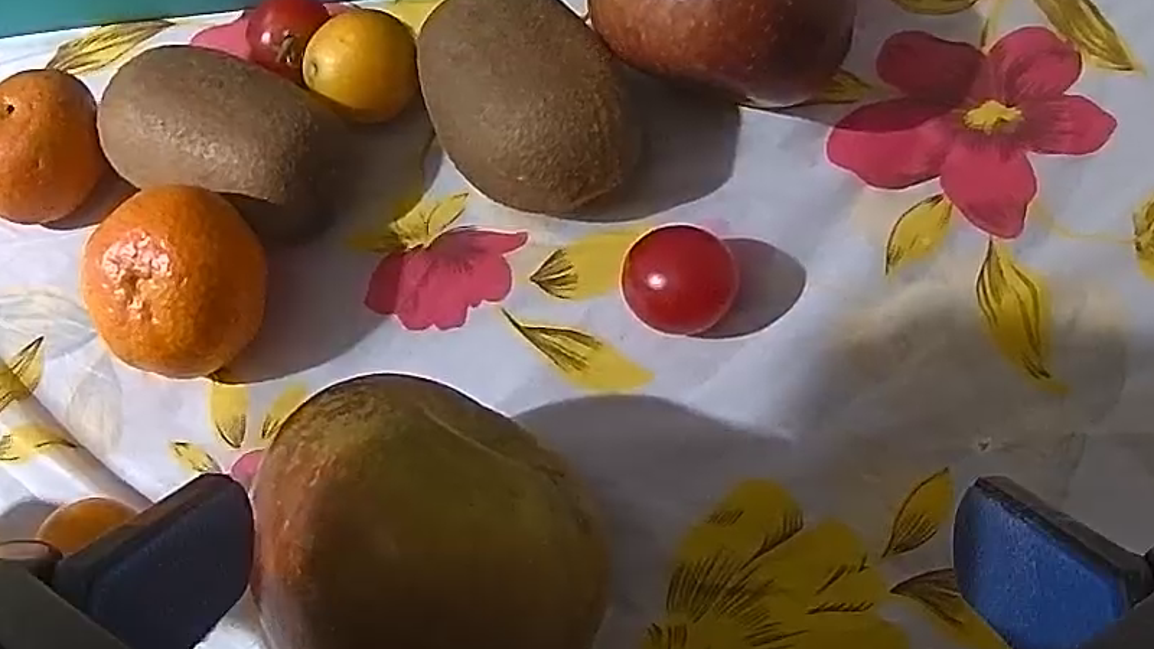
Is the yellow tomato at (365, 51) too wide relative to a 5.4 centimetres gripper opening? Yes or no? Answer: No
which way would the yellow tomato at (365, 51) have to go, left or right, to be in the middle of the frame horizontally? Answer: Right
